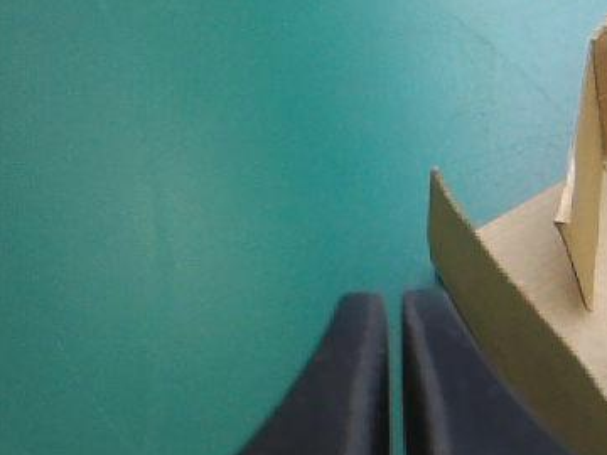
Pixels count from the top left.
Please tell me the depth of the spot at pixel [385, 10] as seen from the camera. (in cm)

Approximately 50.8 cm.

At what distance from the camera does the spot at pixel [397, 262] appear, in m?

Estimated at 0.439 m.

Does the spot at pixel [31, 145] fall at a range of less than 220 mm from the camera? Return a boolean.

false

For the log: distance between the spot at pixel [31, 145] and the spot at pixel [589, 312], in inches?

The distance is about 14.0 in.

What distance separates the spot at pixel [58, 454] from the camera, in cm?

About 45.5 cm.

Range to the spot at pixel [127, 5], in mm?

Around 575 mm.

